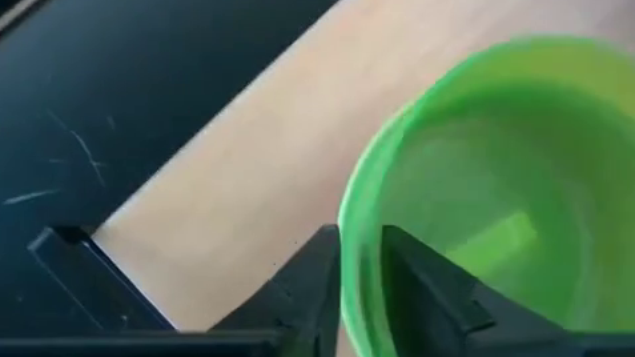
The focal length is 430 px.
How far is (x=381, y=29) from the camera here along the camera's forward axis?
7.57 inches

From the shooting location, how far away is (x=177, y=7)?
34.9cm

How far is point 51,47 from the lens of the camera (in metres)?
0.345

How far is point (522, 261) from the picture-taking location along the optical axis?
159mm

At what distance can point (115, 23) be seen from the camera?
0.348 m

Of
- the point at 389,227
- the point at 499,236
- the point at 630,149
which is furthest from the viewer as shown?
the point at 499,236

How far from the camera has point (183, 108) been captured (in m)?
0.338

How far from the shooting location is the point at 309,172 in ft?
0.597

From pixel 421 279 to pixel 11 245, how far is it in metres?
0.356

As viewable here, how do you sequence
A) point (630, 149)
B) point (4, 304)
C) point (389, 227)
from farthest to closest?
point (4, 304) → point (630, 149) → point (389, 227)

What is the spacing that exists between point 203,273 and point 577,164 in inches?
5.76

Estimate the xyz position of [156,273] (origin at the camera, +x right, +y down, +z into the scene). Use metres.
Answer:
(-0.065, 0.038, 0.174)

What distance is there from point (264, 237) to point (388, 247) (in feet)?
0.297

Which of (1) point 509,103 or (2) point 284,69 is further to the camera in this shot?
(2) point 284,69

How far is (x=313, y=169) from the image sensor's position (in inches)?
7.17

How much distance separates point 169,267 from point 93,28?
26.4 cm

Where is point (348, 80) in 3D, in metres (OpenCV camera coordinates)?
(0.013, -0.043, 0.189)

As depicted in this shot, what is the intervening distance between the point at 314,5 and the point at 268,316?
0.327m

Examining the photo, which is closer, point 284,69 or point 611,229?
point 611,229

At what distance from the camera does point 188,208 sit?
179mm

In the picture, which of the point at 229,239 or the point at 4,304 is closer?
the point at 229,239

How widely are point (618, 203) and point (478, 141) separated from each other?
52mm

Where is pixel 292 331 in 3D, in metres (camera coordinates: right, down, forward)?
(-0.003, 0.020, 0.058)
